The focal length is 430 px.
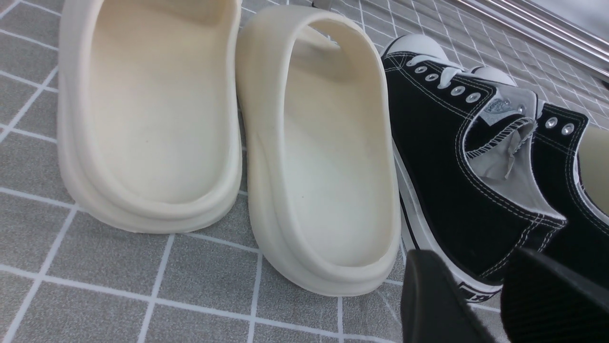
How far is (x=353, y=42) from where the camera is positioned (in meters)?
0.289

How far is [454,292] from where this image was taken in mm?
94

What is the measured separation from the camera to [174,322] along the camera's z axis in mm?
194

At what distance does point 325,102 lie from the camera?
30.7cm

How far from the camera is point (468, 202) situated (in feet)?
0.841

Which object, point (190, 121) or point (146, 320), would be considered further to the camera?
point (190, 121)

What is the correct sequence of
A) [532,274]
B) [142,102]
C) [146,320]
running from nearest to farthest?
[532,274]
[146,320]
[142,102]

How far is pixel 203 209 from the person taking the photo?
210 millimetres

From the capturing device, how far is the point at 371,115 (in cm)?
29.7

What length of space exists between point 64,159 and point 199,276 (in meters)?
0.083

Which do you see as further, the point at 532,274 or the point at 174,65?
the point at 174,65

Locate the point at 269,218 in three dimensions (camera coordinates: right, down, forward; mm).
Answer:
(-20, 22, 227)

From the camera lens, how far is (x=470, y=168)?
0.262 m

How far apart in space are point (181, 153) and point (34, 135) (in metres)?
0.075

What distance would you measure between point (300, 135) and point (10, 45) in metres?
0.186

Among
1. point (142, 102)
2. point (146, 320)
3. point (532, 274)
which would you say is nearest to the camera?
point (532, 274)

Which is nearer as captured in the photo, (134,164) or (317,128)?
(134,164)

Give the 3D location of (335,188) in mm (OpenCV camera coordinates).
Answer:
(18, 8, 271)

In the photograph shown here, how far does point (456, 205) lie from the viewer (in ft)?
0.861

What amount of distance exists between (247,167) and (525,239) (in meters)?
0.160

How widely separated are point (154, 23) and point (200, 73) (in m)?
0.046

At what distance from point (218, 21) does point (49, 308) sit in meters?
0.198

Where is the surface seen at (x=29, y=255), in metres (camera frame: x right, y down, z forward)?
(-0.120, 0.034, 0.187)
